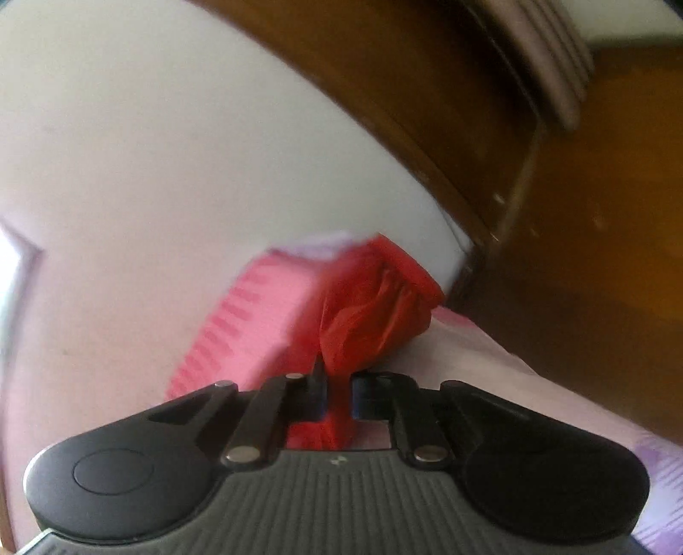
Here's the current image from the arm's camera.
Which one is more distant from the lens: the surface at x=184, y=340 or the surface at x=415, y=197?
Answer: the surface at x=415, y=197
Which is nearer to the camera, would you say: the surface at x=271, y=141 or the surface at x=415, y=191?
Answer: the surface at x=271, y=141
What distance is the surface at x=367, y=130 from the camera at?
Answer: 52.2 centimeters
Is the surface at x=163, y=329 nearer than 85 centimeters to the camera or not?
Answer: yes
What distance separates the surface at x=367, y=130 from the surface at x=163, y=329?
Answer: 48.5 centimeters
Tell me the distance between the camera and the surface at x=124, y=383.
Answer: 45.3 centimeters
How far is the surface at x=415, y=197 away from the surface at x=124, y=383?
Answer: 63.5 centimeters
